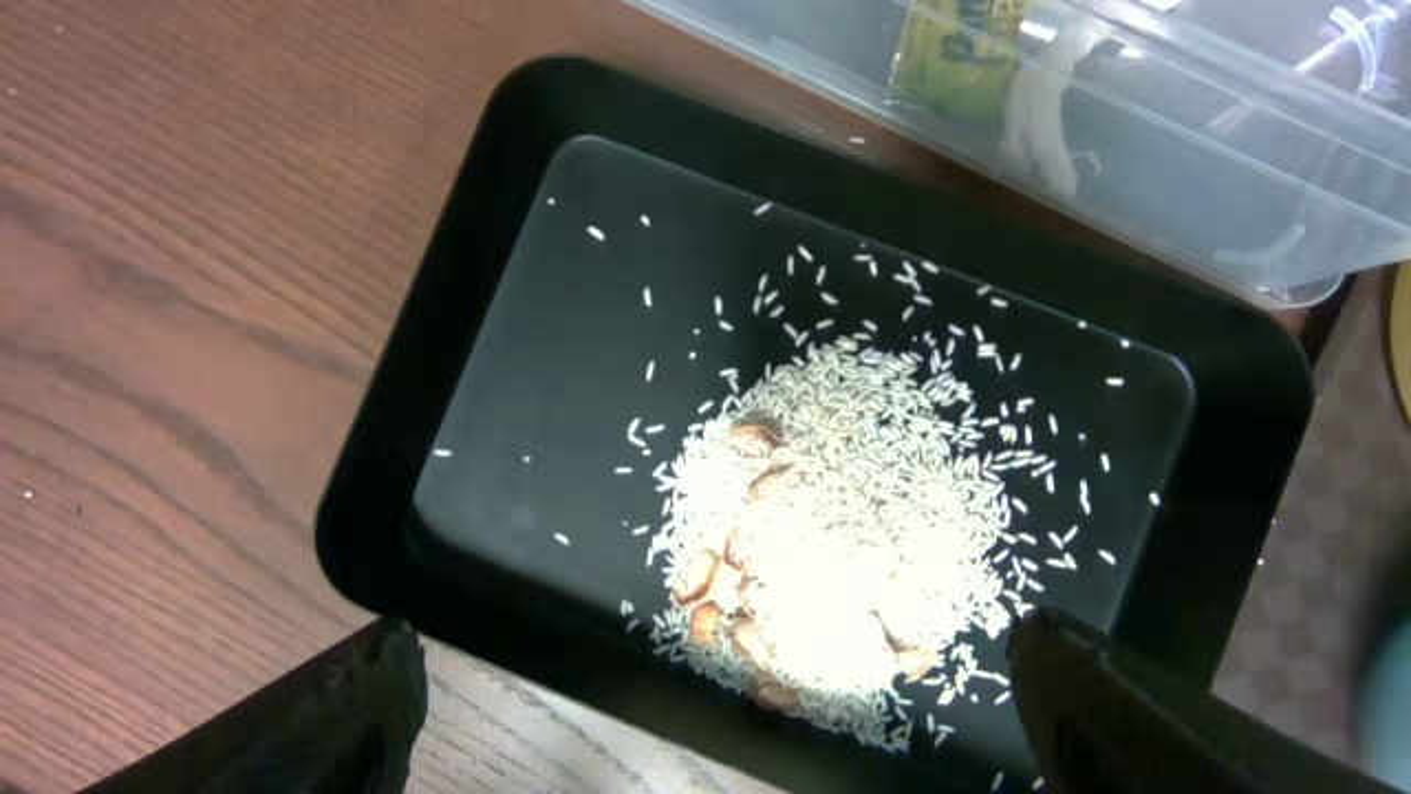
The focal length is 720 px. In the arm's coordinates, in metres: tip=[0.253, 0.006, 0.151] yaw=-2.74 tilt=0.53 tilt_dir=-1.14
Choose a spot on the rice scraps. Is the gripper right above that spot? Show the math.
Rice scraps: at (849, 519)
Where the gripper would land: (713, 528)
Gap right in the image ≈ 0.047 m
Gap up in the image ≈ 0.004 m
Image right, in the arm's axes = (cos(yaw), sin(yaw)) = (cos(-2.74), sin(-2.74)) = (-0.920, -0.391)
Image up, in the arm's axes = (-sin(yaw), cos(yaw)) = (0.391, -0.920)
Move = gap right · image right + gap up · image up = 0.047 · (-0.920, -0.391) + 0.004 · (0.391, -0.920) = (-0.042, -0.022) m
Goal = tip + move = (0.253, 0.006) + (-0.042, -0.022) = (0.211, -0.016) m
Distance to move = √((-0.042)² + (-0.022)²) = 0.047 m
Lined up (within 0.02 m)? 0.047 ≥ 0.02, so no
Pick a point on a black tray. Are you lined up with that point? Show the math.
Black tray: at (442, 420)
Where the gripper would land: (713, 528)
Gap right in the image ≈ -0.100 m
Gap up in the image ≈ 0.037 m
Image right, in the arm's axes = (cos(yaw), sin(yaw)) = (cos(-2.74), sin(-2.74)) = (-0.920, -0.391)
Image up, in the arm's axes = (-sin(yaw), cos(yaw)) = (0.391, -0.920)
Move = gap right · image right + gap up · image up = -0.100 · (-0.920, -0.391) + 0.037 · (0.391, -0.920) = (0.106, 0.005) m
Goal = tip + move = (0.253, 0.006) + (0.106, 0.005) = (0.359, 0.011) m
Distance to move = √(0.106² + 0.005²) = 0.106 m
Lined up (within 0.02 m)? 0.106 ≥ 0.02, so no
